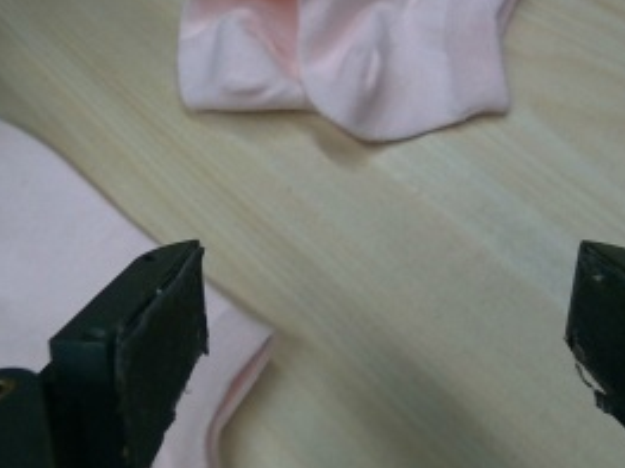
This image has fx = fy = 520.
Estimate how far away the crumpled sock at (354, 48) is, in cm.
18.8
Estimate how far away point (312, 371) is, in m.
0.15
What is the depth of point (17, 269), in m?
0.17
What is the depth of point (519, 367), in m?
0.15
